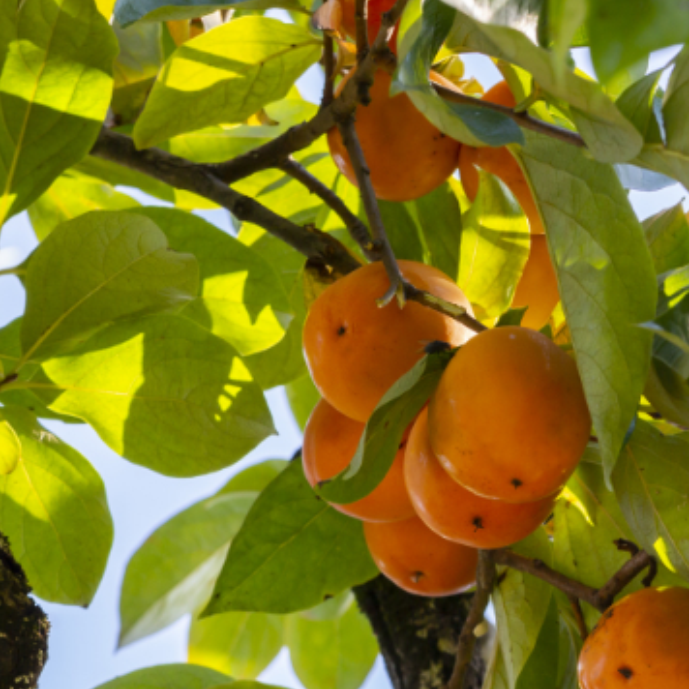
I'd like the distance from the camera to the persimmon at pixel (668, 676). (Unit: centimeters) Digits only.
64

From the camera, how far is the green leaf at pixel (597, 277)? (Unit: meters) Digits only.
0.60

